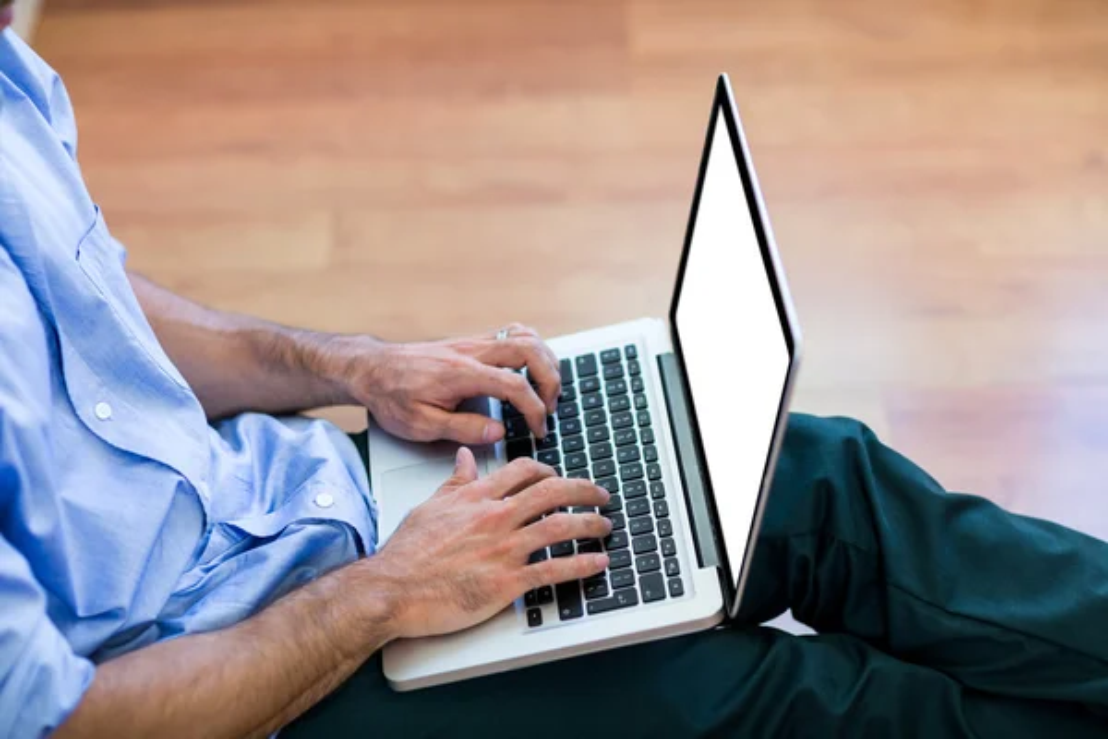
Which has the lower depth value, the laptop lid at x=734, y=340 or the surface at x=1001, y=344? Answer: The laptop lid at x=734, y=340
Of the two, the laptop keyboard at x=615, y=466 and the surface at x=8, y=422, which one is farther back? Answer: The laptop keyboard at x=615, y=466
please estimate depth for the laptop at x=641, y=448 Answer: About 1.23 meters
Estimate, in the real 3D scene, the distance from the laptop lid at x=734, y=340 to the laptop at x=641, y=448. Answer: About 0.13 meters
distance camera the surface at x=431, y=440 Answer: About 1.24 meters
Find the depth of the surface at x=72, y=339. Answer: About 1.10 meters
